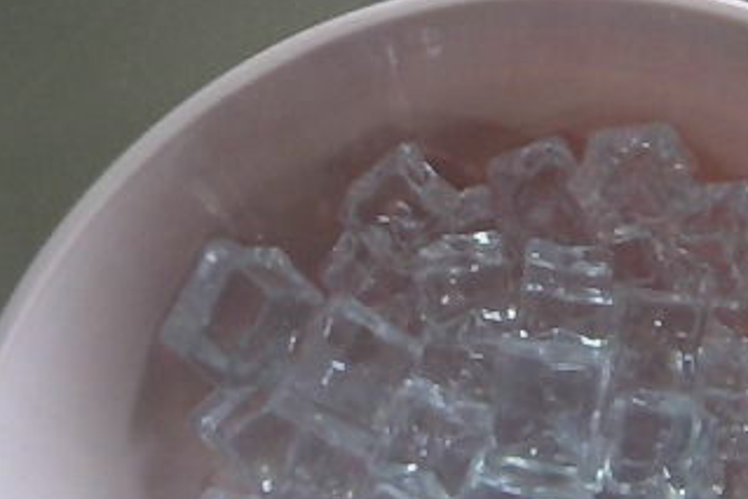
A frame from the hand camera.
Does the ice at column 245, row 301 fit in 1.2 centimeters of space side to side? No.
Depth reading at the ice at column 245, row 301 in cm? 22.7
